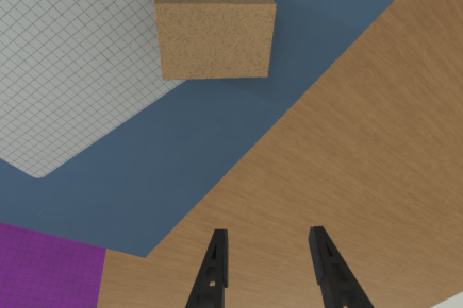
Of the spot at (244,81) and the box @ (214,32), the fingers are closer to the box @ (214,32).
